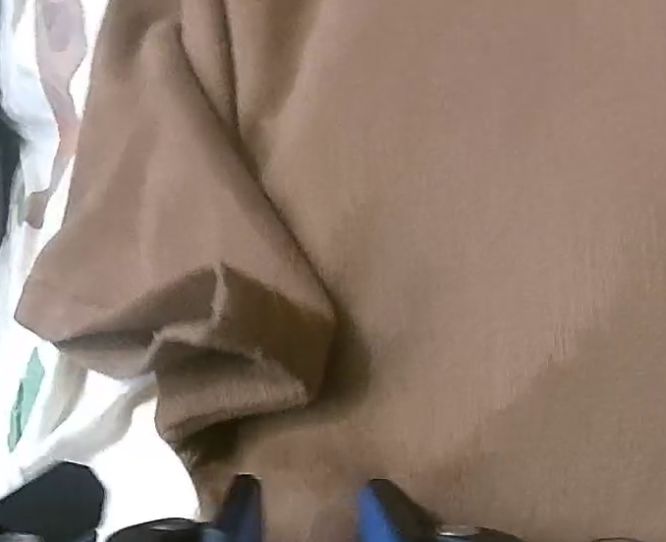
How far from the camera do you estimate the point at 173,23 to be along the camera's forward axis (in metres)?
0.252

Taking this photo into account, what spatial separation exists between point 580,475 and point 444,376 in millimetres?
37

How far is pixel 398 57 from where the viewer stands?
0.578 ft

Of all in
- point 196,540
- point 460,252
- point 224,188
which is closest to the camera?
point 196,540

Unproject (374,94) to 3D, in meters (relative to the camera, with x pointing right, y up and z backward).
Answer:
(0.010, 0.044, -0.179)

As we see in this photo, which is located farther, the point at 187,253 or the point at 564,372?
the point at 187,253

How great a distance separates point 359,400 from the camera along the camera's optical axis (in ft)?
0.502

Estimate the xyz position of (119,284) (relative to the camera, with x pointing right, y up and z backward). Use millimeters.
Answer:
(-67, -4, -223)

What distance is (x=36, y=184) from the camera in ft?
1.365

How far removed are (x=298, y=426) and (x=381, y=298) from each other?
0.033m

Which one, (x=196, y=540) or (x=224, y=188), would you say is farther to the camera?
(x=224, y=188)

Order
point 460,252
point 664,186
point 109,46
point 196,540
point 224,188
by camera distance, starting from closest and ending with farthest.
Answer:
point 196,540
point 664,186
point 460,252
point 224,188
point 109,46

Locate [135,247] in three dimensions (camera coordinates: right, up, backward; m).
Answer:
(-0.062, 0.008, -0.223)

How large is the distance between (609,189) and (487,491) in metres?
0.059

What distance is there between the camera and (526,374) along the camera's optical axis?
128 mm

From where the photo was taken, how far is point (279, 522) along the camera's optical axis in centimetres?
14.7

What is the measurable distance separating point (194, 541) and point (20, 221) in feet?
1.260

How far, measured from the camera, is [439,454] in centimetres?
13.8

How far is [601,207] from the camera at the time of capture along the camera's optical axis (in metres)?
0.126

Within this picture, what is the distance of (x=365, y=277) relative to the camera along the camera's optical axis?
0.166 meters

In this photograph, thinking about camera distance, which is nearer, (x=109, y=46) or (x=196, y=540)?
(x=196, y=540)

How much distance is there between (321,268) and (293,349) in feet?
0.119
